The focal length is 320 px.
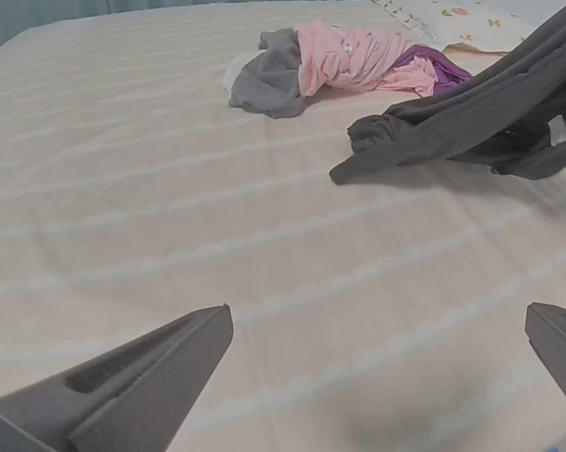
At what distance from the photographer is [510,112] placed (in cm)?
22.6

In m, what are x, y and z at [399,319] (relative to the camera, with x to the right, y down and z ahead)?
(0.099, 0.086, 0.273)

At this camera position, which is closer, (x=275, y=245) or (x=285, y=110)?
(x=275, y=245)

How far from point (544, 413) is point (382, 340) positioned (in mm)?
154

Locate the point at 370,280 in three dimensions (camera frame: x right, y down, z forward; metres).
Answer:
(0.080, 0.054, 0.302)

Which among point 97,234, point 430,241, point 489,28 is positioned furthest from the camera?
point 489,28

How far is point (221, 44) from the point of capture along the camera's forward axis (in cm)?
74.6

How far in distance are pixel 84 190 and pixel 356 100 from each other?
0.44 metres

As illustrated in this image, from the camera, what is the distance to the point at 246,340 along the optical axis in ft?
0.92

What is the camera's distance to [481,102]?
0.24 meters

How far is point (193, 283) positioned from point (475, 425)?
27.0 centimetres

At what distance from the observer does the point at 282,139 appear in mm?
455

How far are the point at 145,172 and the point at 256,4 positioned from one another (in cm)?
99.7

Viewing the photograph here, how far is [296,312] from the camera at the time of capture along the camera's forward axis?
0.953ft

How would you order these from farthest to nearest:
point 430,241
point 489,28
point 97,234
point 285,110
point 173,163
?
point 489,28 > point 285,110 > point 173,163 > point 97,234 > point 430,241

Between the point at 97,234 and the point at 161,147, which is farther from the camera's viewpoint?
the point at 161,147

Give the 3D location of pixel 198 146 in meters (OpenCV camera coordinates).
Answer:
(-0.123, -0.109, 0.457)

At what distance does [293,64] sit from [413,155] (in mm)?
278

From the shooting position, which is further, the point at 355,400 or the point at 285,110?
the point at 285,110

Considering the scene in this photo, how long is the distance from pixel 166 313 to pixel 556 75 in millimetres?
403

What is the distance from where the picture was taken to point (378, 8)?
98.8 cm

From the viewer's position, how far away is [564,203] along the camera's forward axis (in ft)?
1.05

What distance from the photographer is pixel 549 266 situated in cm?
27.2
